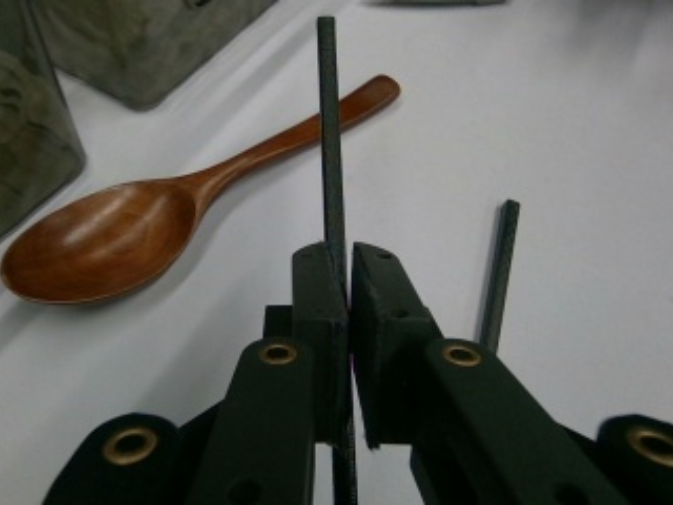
**How far apart, point to point, are the wooden spoon located at (x=160, y=207) and the surface at (x=602, y=192)? Measure in m. Reply in plain English.**
roughly 0.197 meters

**From the camera's point of view, is the surface at (x=392, y=207) or the wooden spoon located at (x=160, y=207) farther away? Reply in plain English.**
The farther one is the surface at (x=392, y=207).

**I'm trying to tell which is farther from the camera, the surface at (x=379, y=434) or the surface at (x=394, y=478). Reply in plain English.**
The surface at (x=394, y=478), by depth.

**Give the depth of the surface at (x=70, y=171) relative to the camera. Measure in m. Reply in plain English.**
Somewhere near 0.169 meters.

**Could you check if the surface at (x=11, y=447) is closer to the camera than 0.2 meters?**
yes

